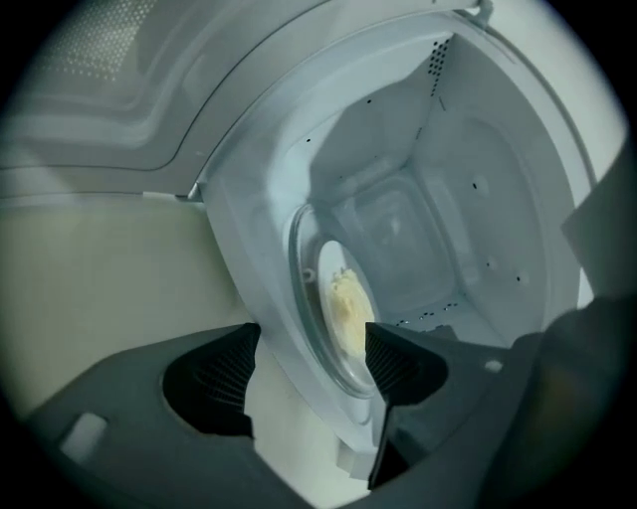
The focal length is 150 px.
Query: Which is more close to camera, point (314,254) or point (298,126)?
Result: point (298,126)
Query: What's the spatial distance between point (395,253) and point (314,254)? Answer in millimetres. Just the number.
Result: 222
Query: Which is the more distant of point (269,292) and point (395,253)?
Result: point (395,253)
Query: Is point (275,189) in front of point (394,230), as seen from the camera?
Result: yes
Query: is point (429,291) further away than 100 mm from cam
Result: yes
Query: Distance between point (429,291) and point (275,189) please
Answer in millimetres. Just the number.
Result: 335
